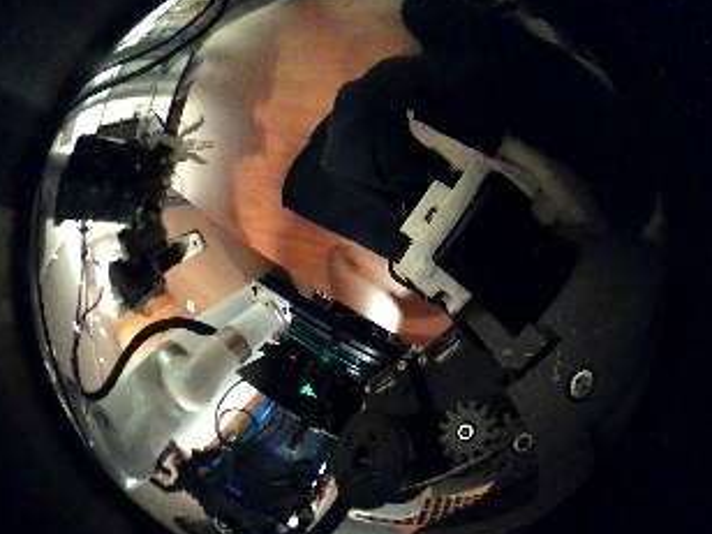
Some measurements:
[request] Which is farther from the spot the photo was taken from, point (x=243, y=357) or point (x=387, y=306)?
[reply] point (x=243, y=357)
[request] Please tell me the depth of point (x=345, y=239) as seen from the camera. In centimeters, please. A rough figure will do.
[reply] 24
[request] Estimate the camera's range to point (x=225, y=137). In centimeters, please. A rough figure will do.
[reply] 24
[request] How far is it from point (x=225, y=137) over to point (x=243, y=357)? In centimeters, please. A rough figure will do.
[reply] 47
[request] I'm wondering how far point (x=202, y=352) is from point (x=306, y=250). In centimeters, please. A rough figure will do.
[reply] 30
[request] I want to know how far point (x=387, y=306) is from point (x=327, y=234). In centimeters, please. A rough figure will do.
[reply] 14
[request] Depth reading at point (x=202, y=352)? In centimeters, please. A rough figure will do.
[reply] 25
